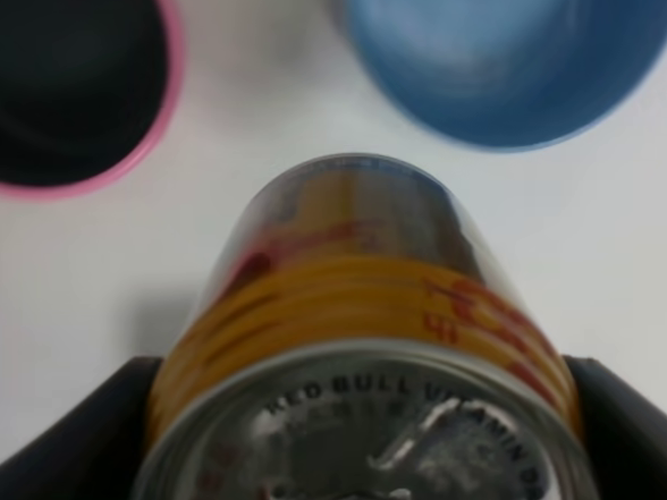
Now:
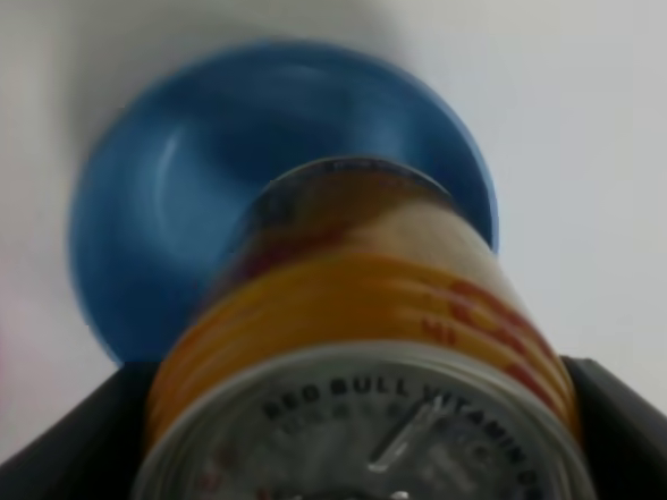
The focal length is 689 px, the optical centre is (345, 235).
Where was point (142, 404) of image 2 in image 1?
on the gripper
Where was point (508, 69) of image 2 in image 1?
out of view
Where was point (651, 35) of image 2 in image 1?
out of view
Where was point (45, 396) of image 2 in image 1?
[225, 121]
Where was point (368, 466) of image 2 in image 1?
moved
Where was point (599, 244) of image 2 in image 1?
out of view
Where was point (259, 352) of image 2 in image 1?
on the gripper
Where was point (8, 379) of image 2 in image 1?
[197, 96]
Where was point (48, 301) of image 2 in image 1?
[250, 27]
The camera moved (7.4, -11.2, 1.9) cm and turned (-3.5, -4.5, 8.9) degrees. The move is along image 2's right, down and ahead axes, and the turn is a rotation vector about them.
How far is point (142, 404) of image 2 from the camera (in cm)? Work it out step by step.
Match in image 1: it moves with the camera, so can't triangulate
Depth by eye ≈ 10.0 cm
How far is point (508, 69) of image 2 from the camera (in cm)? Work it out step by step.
Match in image 1: out of view, so can't triangulate
Depth by eye ≈ 23.8 cm
